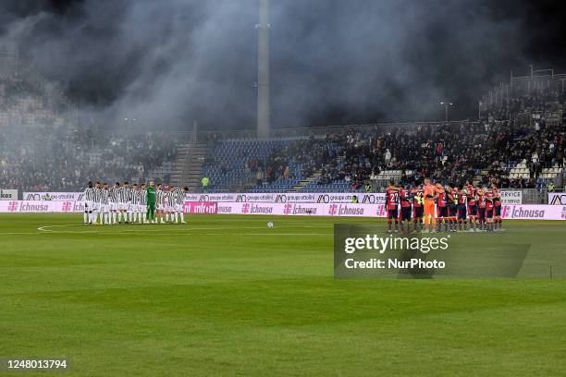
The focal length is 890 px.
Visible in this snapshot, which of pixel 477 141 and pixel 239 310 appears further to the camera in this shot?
pixel 477 141

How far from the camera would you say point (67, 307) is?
488 inches

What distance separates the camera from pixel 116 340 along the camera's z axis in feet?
31.7

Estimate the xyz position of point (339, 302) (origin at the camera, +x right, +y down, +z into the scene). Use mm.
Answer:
(822, 1650, 12914)

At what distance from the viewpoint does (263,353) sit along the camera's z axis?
9.00 metres

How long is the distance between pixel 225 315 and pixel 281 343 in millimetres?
2198

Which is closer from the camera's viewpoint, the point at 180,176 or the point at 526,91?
the point at 526,91

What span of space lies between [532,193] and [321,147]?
80.2 ft

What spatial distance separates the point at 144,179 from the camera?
251ft

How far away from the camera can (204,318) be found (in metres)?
11.4

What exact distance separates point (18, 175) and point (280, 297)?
66.2 m

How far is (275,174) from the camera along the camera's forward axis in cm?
7269

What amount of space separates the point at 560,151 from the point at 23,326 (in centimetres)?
4928

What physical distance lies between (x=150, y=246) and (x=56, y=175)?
52774 millimetres

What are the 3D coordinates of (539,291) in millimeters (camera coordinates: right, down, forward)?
(4109, 1651, 14312)

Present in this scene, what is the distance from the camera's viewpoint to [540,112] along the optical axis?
200ft

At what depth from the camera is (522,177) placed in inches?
2188

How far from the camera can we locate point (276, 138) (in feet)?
256

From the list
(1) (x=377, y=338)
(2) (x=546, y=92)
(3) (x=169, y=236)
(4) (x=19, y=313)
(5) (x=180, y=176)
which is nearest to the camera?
(1) (x=377, y=338)

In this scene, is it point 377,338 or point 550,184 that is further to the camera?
point 550,184

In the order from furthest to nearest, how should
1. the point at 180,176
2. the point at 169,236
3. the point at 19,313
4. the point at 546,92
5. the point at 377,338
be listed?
the point at 180,176 → the point at 546,92 → the point at 169,236 → the point at 19,313 → the point at 377,338

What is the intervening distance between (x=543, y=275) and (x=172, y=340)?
30.4ft

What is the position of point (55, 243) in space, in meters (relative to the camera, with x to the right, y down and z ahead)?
(-7.01, 1.69, 27.50)
